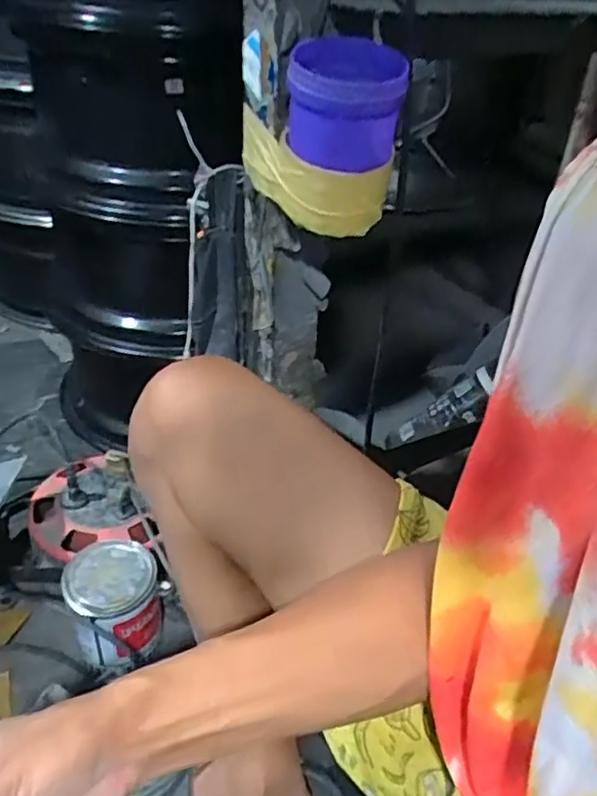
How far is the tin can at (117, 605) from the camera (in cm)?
75.4
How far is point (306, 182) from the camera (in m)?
0.457
